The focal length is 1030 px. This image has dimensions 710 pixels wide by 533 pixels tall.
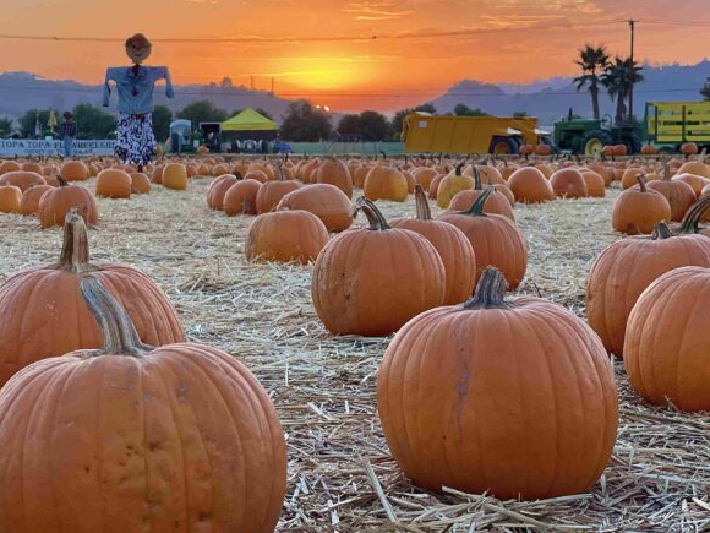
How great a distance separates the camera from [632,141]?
41015mm

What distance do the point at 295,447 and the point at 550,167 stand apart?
18757mm

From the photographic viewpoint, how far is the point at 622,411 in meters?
4.07

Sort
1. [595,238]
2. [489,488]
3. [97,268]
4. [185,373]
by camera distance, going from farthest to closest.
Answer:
[595,238], [97,268], [489,488], [185,373]

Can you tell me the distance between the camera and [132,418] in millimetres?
2394

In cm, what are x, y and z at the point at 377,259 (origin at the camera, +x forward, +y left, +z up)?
(540, -12, 4)

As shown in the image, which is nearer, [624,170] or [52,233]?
[52,233]

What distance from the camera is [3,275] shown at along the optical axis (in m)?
7.63

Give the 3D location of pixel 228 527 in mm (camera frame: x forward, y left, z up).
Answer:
(2446, 299, -616)

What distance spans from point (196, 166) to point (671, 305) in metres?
23.3

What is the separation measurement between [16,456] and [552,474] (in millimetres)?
1534

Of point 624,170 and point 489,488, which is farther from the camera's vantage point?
point 624,170

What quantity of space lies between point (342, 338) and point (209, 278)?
223 cm

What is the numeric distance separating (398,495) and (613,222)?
796 centimetres

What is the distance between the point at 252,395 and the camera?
262 centimetres

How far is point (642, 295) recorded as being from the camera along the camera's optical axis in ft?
13.9

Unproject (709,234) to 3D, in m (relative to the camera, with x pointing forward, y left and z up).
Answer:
(5.93, -2.02, 0.18)

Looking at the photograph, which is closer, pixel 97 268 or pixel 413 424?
pixel 413 424

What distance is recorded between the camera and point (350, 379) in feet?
14.9

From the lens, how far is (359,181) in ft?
63.0

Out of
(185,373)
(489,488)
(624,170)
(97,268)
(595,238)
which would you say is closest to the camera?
(185,373)

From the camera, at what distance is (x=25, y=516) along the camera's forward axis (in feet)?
7.79

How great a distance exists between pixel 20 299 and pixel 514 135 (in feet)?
128
